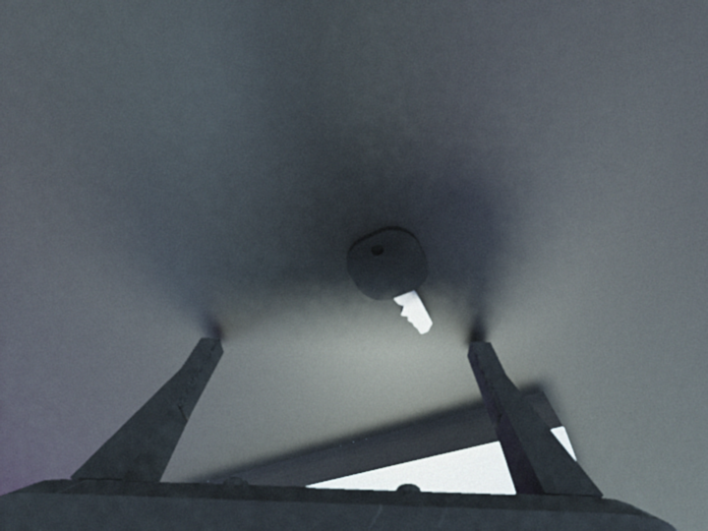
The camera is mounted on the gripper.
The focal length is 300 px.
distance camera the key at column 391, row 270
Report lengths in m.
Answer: About 0.097 m
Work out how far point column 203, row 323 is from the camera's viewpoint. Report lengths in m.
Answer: About 0.117 m
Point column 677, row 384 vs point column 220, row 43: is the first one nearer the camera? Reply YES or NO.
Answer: NO
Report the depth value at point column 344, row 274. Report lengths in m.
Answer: About 0.102 m
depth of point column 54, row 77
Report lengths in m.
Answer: About 0.075 m
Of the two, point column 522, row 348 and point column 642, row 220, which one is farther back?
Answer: Point column 522, row 348
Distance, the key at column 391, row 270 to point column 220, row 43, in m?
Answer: About 0.074 m
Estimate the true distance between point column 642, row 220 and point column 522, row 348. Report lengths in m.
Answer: About 0.057 m
